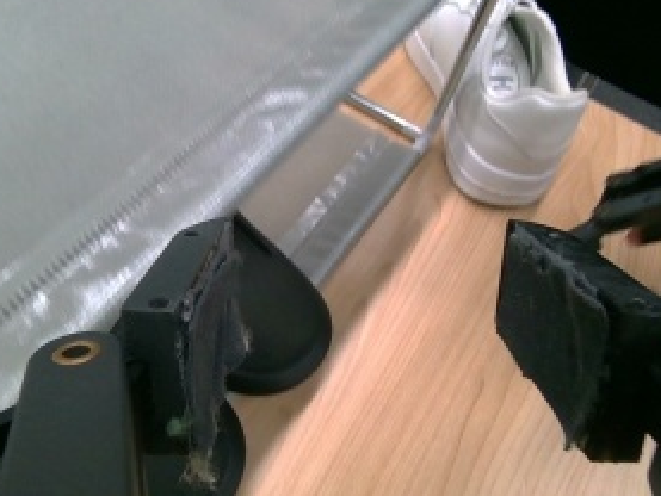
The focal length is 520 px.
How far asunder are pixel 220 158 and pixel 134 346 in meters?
0.094

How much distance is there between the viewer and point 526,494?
308mm

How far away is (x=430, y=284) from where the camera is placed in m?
0.376

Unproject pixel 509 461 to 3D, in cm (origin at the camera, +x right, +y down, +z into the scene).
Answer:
(10.9, 13.1, 31.7)

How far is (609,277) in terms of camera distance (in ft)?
0.265

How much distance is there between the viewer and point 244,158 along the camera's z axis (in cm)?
15.6

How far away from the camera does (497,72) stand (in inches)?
16.65

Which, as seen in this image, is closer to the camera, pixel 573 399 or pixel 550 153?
pixel 573 399

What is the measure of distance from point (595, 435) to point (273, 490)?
24.6 centimetres

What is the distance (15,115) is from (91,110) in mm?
23

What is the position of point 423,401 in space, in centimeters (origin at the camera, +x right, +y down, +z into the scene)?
(5.9, 9.7, 32.9)

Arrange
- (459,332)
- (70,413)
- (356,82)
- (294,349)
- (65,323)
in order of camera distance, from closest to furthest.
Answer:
(70,413) → (65,323) → (356,82) → (294,349) → (459,332)

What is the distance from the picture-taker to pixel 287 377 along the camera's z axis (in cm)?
28.9

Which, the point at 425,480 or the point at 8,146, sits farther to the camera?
the point at 425,480

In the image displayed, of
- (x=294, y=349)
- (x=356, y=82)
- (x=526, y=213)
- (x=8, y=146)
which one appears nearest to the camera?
(x=8, y=146)

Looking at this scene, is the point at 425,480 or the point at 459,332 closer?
the point at 425,480

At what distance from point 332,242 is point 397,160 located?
100mm

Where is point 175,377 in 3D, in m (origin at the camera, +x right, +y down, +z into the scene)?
(-0.023, 0.019, 0.074)

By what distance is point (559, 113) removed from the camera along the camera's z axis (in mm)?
350

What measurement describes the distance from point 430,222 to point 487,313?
82 mm

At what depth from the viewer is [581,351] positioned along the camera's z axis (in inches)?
3.15

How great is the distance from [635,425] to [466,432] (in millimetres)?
263

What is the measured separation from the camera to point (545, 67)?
41.1 cm
